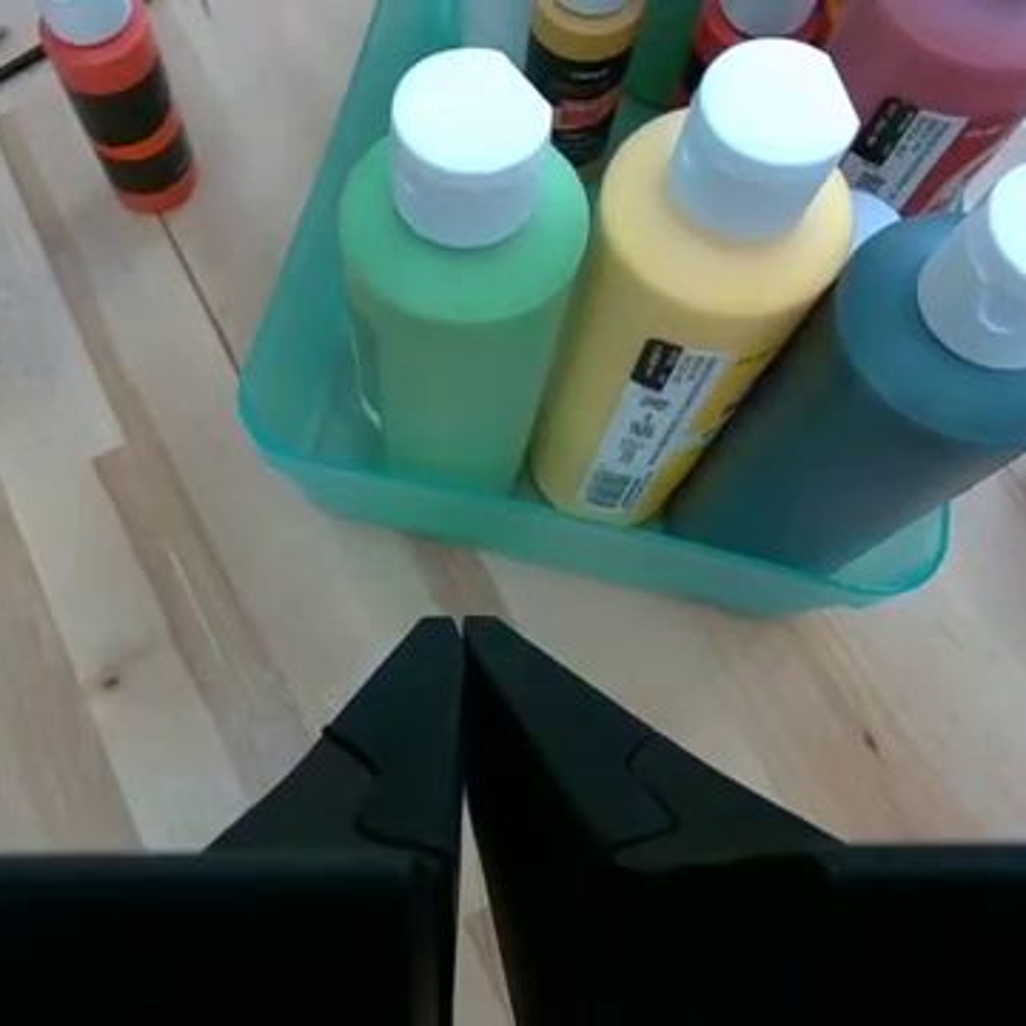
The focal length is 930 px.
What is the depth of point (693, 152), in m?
0.159
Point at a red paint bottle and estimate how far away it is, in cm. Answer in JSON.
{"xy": [98, 41], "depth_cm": 26.9}
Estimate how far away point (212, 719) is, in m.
0.284
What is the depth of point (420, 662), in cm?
9.1
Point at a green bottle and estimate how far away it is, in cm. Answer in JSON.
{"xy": [465, 203], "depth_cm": 15.6}
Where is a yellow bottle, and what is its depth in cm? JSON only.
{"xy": [725, 212], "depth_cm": 16.4}
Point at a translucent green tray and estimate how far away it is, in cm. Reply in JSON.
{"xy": [300, 411], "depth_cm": 30.1}
